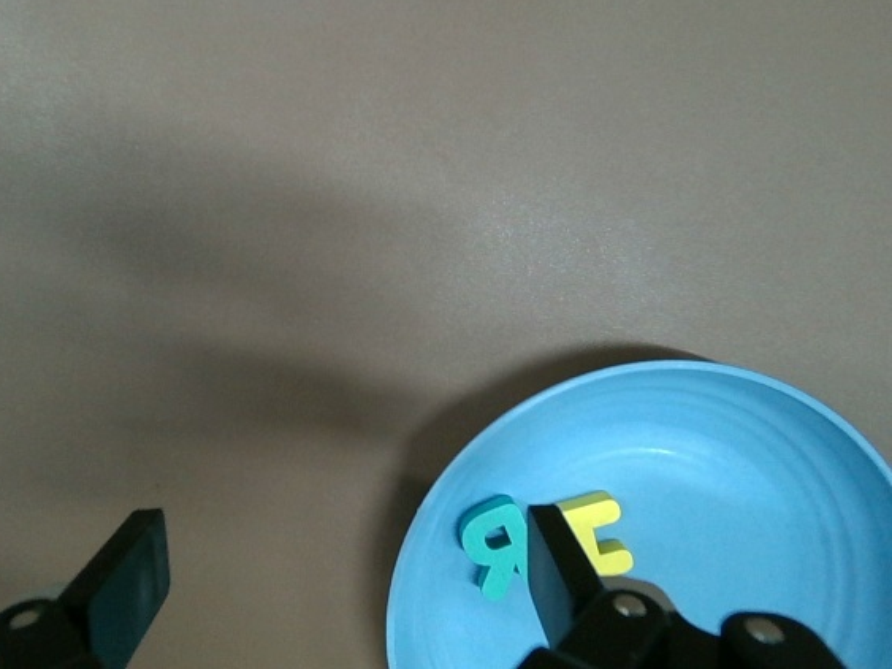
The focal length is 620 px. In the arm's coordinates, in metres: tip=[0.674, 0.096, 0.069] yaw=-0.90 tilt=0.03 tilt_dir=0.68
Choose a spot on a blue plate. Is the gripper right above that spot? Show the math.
Blue plate: pixel (753, 495)
Going straight down, the gripper lands at: (358, 430)
Offset right in the picture ≈ 0.152 m
Offset up in the picture ≈ -0.027 m
Picture right, in the arm's axes = (cos(yaw), sin(yaw)) = (cos(-0.90), sin(-0.90)) = (0.622, -0.783)
Picture up, in the arm's axes = (-sin(yaw), cos(yaw)) = (0.783, 0.622)
Move = offset right × picture right + offset up × picture up = 0.152 × (0.622, -0.783) + (-0.027) × (0.783, 0.622) = (0.073, -0.136) m
Target = tip + move = (0.674, 0.096) + (0.073, -0.136) = (0.747, -0.040) m
Distance to move = √(0.073² + (-0.136)²) = 0.154 m
Lined up (within 0.02 m)? 0.154 ≥ 0.02, so no
